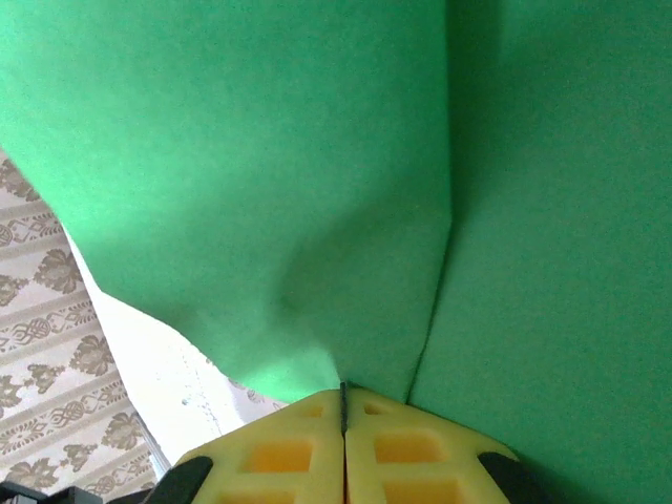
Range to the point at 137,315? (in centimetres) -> around 31.3 cm
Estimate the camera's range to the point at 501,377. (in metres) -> around 0.062 m
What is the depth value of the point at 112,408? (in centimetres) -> around 65.6 cm
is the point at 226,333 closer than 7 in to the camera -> yes
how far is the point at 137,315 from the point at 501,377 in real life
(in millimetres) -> around 310 mm
